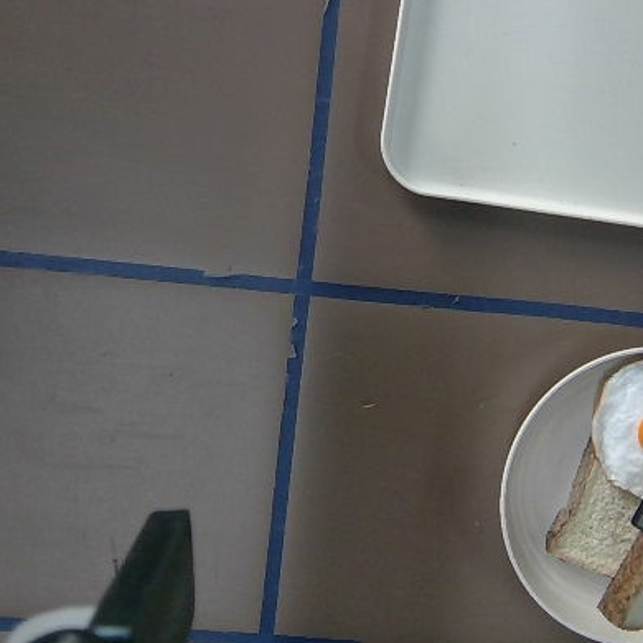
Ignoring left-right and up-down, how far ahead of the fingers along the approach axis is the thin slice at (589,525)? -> 325 mm.
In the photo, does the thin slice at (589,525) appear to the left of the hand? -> No.
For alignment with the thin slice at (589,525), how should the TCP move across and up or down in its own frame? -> Right: 135 mm, down: 156 mm.
